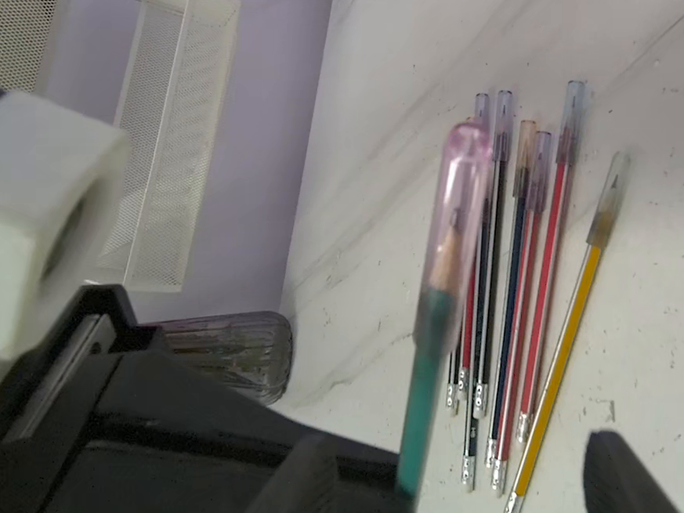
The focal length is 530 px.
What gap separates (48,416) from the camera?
0.151 m

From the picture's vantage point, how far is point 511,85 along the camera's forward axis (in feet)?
1.118

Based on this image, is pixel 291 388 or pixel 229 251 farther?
pixel 229 251

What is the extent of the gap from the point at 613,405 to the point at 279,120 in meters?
0.628

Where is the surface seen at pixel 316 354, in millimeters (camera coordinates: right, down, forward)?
(-21, 94, 616)

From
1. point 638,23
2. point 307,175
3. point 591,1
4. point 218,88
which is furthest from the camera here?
point 307,175

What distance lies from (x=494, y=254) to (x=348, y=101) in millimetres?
356

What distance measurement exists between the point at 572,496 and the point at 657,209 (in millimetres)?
140

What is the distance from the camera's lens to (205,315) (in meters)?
0.768

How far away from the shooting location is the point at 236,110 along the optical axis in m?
0.760

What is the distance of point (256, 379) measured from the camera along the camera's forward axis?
2.260 feet

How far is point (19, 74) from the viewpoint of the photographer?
570 mm

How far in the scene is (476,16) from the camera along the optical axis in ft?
1.284

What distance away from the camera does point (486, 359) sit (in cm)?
33.9

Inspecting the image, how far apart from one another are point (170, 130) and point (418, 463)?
1.758 feet

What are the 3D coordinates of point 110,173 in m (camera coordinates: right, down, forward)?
(-0.041, -0.015, 0.106)

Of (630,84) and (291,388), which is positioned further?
(291,388)

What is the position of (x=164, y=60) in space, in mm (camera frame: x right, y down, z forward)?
(-205, -221, 657)

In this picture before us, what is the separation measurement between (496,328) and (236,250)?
501mm

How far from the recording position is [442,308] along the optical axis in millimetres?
109

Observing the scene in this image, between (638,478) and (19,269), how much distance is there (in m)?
0.095

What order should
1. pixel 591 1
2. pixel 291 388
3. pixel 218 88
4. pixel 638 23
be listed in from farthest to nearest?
pixel 291 388 → pixel 218 88 → pixel 591 1 → pixel 638 23

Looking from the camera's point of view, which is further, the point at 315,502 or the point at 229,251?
the point at 229,251
